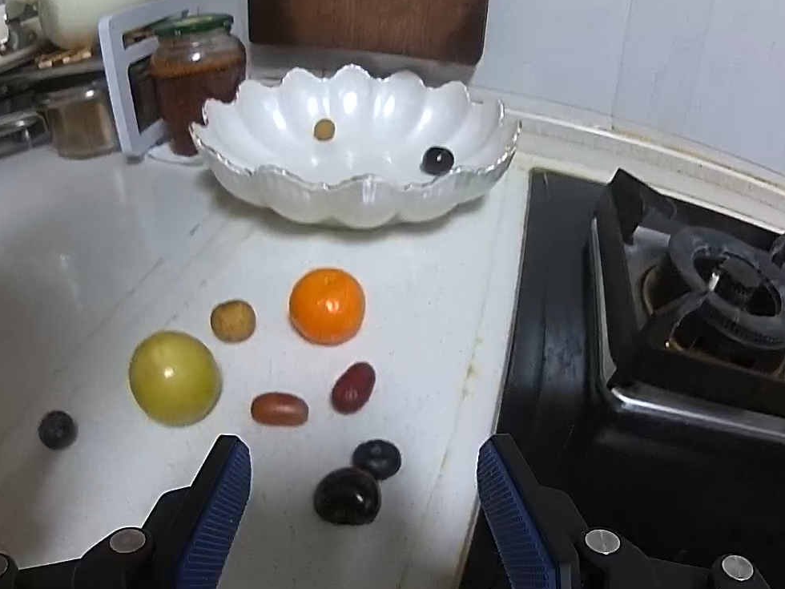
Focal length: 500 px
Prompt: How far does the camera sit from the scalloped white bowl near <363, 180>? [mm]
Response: 300 mm

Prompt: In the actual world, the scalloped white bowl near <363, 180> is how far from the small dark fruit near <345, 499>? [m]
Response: 0.190 m

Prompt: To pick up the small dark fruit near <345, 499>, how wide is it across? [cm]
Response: 2.9 cm

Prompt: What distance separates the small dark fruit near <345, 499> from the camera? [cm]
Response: 19.8 cm

